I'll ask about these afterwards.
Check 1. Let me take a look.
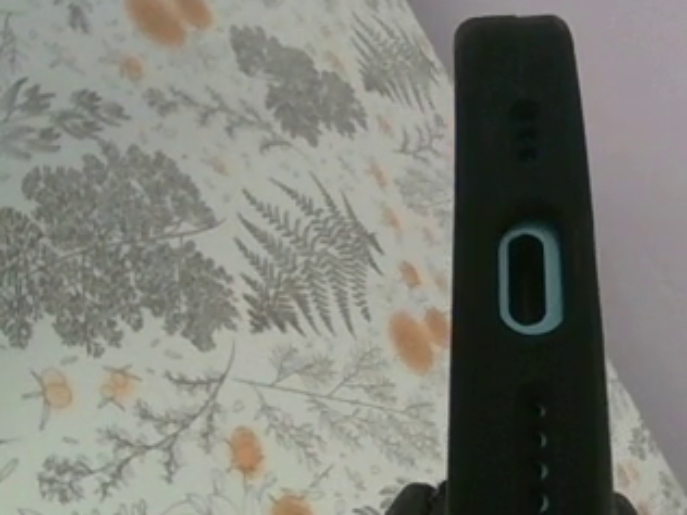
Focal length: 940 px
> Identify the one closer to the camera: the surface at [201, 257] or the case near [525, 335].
case near [525, 335]
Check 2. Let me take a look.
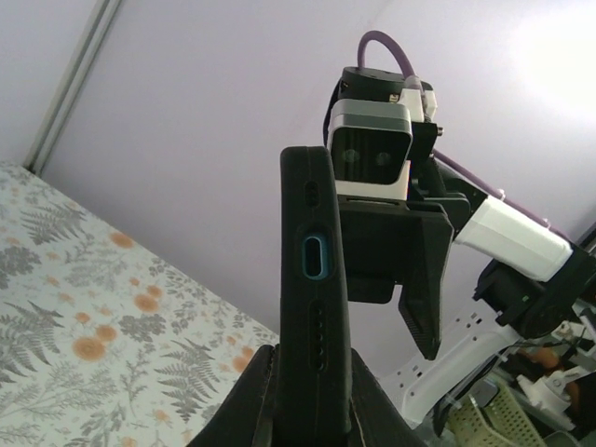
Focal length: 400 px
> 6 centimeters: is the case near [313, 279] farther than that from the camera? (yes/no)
yes
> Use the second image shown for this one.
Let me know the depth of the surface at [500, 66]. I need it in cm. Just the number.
71.4
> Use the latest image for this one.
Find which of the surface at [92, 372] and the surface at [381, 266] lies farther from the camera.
surface at [92, 372]
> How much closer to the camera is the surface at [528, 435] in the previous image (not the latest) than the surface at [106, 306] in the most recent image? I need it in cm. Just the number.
55.0
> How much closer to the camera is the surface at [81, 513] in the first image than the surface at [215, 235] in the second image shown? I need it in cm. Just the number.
50.0
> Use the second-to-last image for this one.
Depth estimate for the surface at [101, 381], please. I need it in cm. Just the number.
39.1
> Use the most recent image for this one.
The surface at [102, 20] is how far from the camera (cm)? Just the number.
74.8
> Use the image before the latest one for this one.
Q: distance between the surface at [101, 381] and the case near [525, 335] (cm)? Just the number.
33.8
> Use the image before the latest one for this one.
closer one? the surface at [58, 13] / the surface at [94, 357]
surface at [94, 357]
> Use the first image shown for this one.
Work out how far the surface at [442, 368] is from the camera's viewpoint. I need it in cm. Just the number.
59.1
